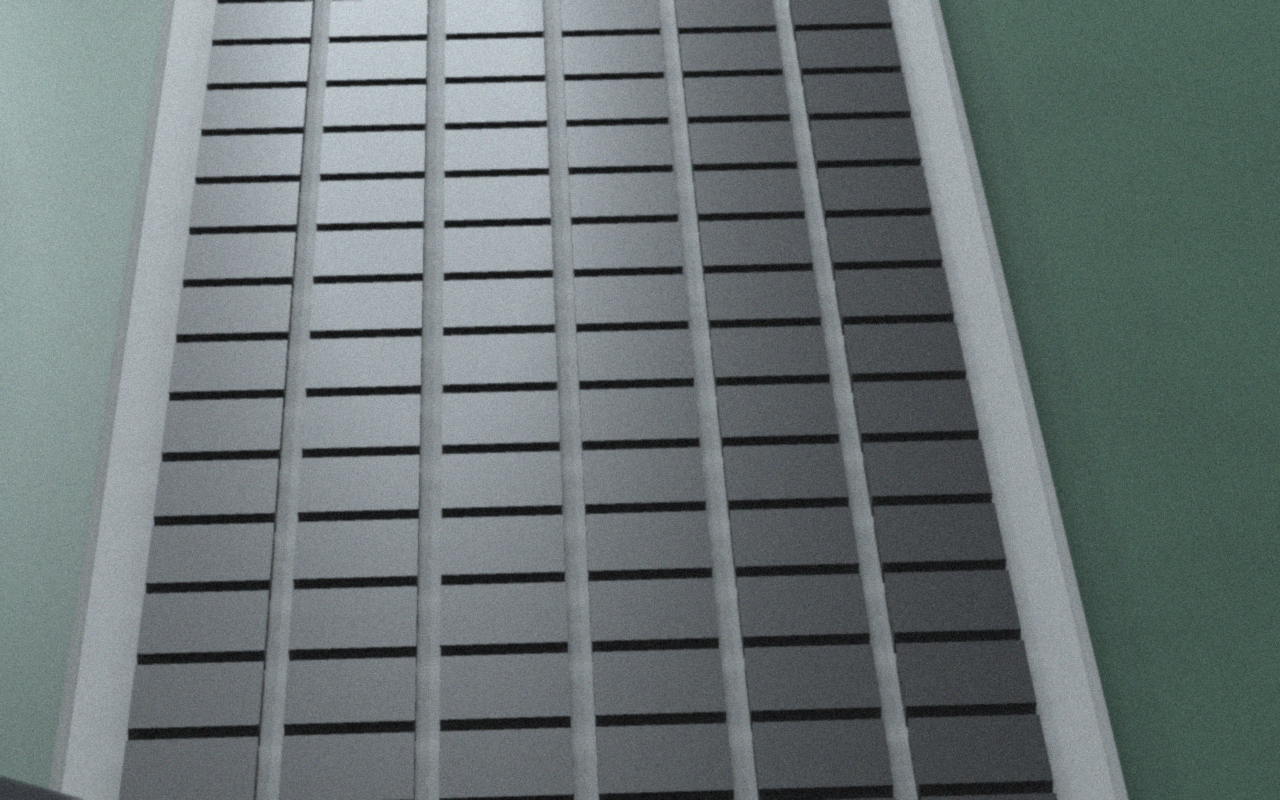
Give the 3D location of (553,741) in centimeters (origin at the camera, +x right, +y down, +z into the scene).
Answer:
(-1.0, 4.1, 60.5)

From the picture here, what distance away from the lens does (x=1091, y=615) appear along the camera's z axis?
0.67m

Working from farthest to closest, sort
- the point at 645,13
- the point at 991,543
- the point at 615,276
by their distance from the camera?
the point at 645,13
the point at 615,276
the point at 991,543

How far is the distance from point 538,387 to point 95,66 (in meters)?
0.18

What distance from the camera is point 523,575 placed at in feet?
2.12

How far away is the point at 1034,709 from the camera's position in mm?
612

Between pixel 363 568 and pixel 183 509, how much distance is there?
0.03 m

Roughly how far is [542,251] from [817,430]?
0.07 m

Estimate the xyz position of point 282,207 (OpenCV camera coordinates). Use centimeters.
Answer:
(-5.4, -2.9, 75.2)

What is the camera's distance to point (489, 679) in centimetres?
61.9

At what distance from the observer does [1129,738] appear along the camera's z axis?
638 millimetres

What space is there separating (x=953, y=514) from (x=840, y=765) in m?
0.07

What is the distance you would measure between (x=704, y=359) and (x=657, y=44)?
114 millimetres

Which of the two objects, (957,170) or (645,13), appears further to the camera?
(645,13)

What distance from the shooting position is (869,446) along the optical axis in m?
0.68

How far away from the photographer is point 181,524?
661 mm

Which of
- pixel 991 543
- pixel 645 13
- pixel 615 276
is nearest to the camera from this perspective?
pixel 991 543

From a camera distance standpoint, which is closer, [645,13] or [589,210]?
[589,210]

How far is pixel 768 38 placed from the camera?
2.662ft

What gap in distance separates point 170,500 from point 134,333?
6.0 cm

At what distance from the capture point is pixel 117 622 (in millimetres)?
640

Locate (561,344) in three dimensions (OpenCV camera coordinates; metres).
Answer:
(-0.011, -0.008, 0.714)

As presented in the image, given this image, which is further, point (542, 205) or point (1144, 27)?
point (1144, 27)
